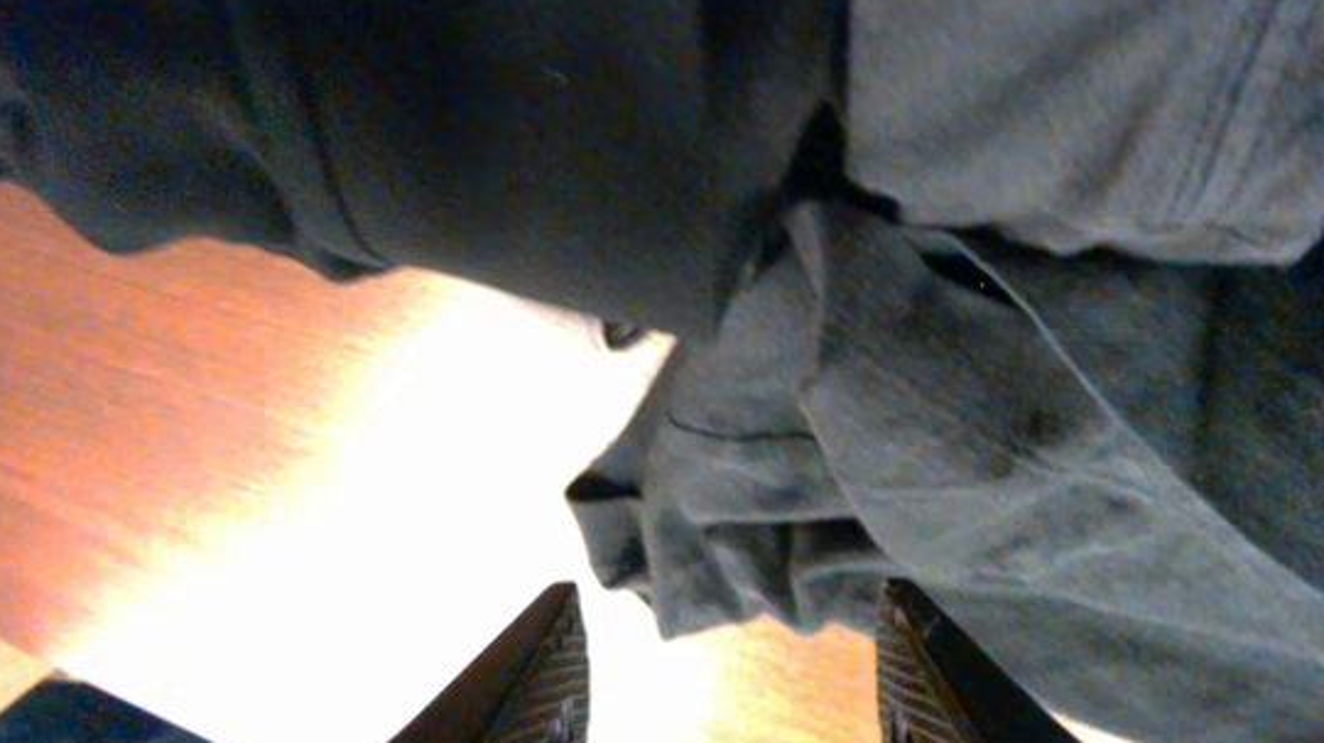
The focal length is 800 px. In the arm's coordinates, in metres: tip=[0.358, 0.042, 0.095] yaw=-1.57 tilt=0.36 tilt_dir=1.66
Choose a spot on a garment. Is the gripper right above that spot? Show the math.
Garment: at (984, 437)
Spot straight below the gripper: (845, 394)
Gap right in the picture ≈ 0.024 m
Gap up in the picture ≈ -0.005 m
Picture right, in the arm's axes = (cos(yaw), sin(yaw)) = (cos(-1.57), sin(-1.57)) = (0.001, -1.000)
Picture up, in the arm's axes = (-sin(yaw), cos(yaw)) = (1.000, 0.001)
Move = gap right × picture right + gap up × picture up = 0.024 × (0.001, -1.000) + (-0.005) × (1.000, 0.001) = (-0.005, -0.024) m
Goal = tip + move = (0.358, 0.042) + (-0.005, -0.024) = (0.353, 0.018) m
Length of the move = √((-0.005)² + (-0.024)²) = 0.025 m
Lined up (within 0.02 m)? 0.025 ≥ 0.02, so no
